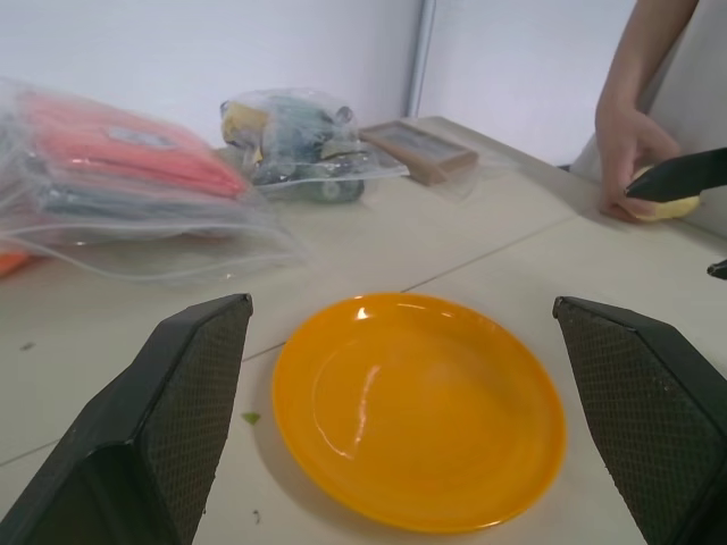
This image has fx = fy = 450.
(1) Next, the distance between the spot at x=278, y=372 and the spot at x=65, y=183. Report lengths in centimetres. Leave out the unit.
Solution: 22.1
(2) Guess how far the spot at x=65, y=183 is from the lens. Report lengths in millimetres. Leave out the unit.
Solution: 338
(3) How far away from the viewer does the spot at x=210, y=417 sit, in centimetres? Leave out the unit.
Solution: 7.7
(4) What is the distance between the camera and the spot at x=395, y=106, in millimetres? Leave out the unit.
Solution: 955
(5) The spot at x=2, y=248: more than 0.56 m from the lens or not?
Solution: No.
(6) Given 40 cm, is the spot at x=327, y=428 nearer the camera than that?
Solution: Yes.
